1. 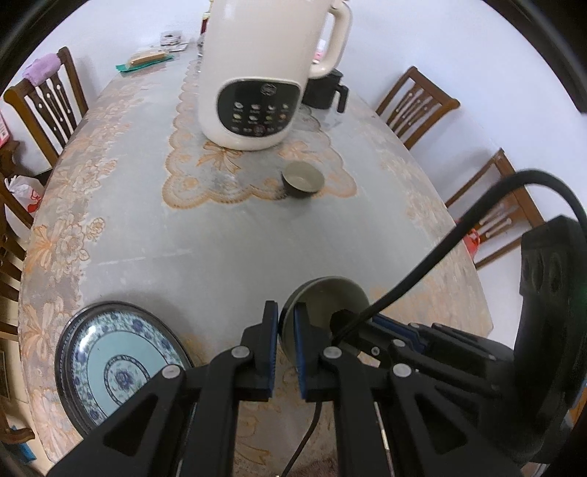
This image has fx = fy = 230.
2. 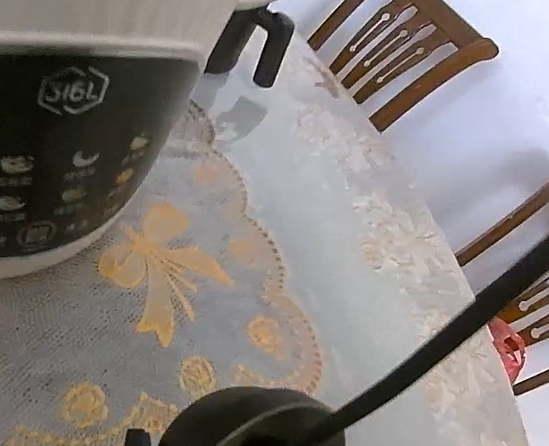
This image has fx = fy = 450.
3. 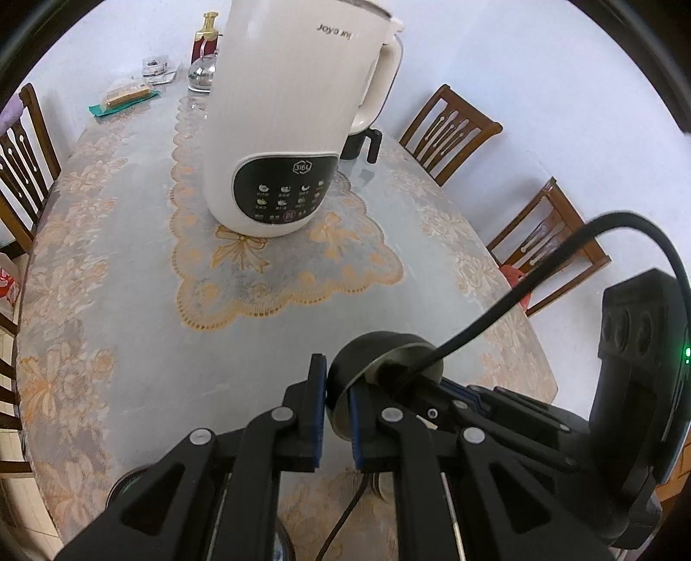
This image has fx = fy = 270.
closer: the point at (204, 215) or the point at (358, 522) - the point at (358, 522)
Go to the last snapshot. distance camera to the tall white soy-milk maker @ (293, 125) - 19.1 centimeters
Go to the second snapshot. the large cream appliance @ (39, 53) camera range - 8.9 centimeters
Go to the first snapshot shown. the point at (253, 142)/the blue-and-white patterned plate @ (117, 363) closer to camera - the blue-and-white patterned plate @ (117, 363)
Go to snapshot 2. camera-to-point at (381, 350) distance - 29.8 centimeters
